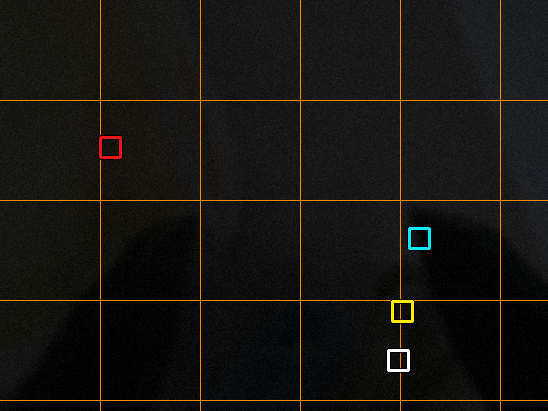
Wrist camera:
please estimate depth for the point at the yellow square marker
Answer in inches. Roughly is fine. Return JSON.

{"result_in": 4}

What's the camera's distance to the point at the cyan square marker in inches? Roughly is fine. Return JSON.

{"result_in": 4}

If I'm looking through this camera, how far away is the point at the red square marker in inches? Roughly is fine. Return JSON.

{"result_in": 4}

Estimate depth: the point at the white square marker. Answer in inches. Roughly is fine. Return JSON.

{"result_in": 4}

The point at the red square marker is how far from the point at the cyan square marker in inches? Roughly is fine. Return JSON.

{"result_in": 4}

